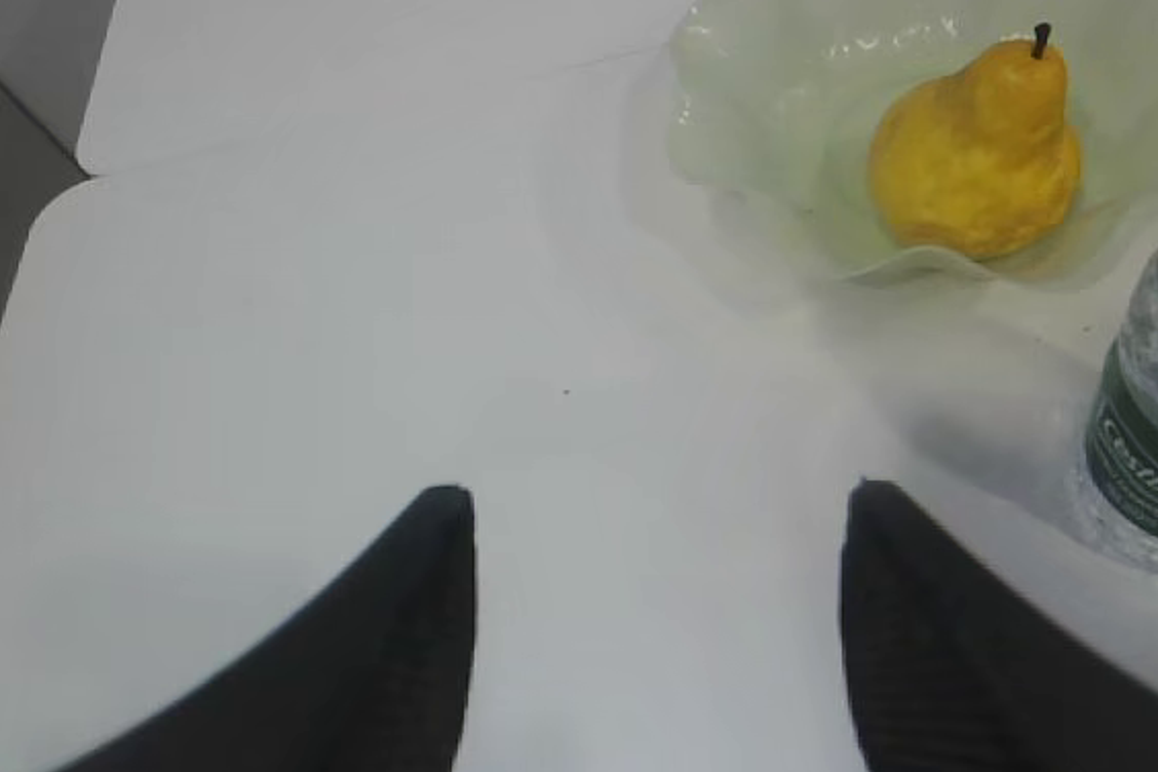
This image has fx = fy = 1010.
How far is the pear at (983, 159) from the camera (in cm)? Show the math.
True span: about 6.8 cm
Endpoints: (942, 77), (1026, 246)
Span in pixels = sqrt((1026 - 942)^2 + (246 - 77)^2) = 189 px
Depth = focal length * true span / span in pixels = 1010 * 6.8 / 189 = 36.3 cm
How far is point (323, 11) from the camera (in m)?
0.57
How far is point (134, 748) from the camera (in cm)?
6.8
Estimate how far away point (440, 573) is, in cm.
9.9
